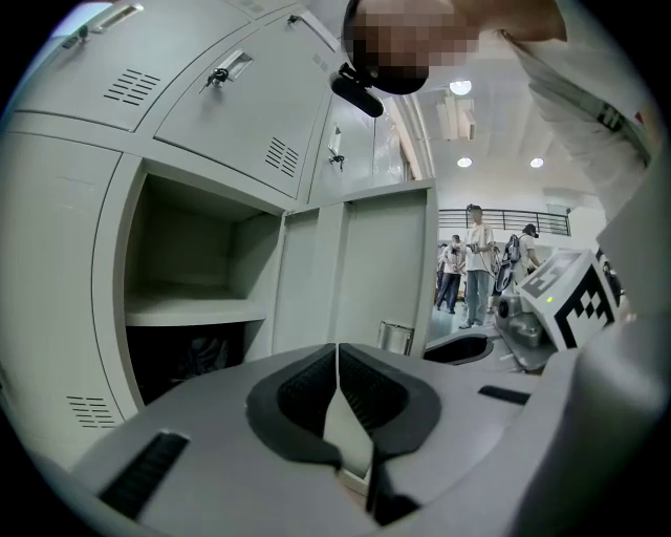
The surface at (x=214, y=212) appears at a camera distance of 0.379 meters.
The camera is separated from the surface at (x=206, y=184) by 0.171 meters.
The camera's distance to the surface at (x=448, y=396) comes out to 0.040 meters.
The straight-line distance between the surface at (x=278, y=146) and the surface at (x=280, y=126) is 0.047 meters.
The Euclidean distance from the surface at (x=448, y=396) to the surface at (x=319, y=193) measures 0.370 meters.
